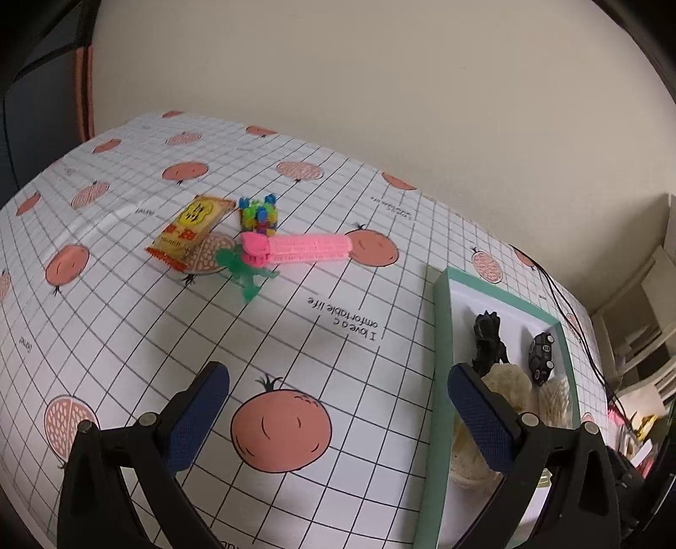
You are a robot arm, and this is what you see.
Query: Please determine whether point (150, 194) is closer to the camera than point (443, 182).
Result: Yes
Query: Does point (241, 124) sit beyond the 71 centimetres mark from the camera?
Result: No
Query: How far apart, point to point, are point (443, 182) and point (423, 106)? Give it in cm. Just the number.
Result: 15.1
